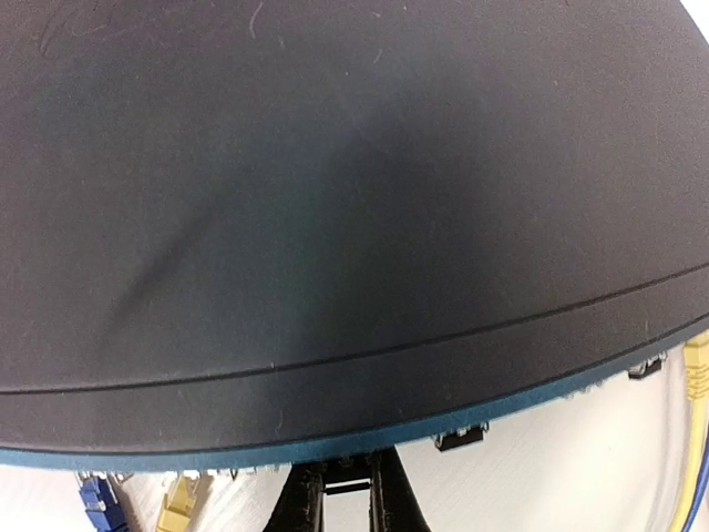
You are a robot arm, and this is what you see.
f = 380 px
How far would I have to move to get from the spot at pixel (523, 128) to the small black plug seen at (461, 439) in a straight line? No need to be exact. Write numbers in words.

eight centimetres

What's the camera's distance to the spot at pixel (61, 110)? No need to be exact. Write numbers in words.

nine centimetres

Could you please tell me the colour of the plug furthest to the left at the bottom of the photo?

Dark blue

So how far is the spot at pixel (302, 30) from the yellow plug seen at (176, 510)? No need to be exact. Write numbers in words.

fifteen centimetres

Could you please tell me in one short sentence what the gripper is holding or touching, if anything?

The gripper is at the edge of the large device, but it isn't clear whether it is holding anything.

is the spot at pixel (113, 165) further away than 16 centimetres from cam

nope

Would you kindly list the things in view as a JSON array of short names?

["large device with a flat casing", "network plugs", "cables", "small connectors along the device's edge", "gripper fingers", "pale surface"]

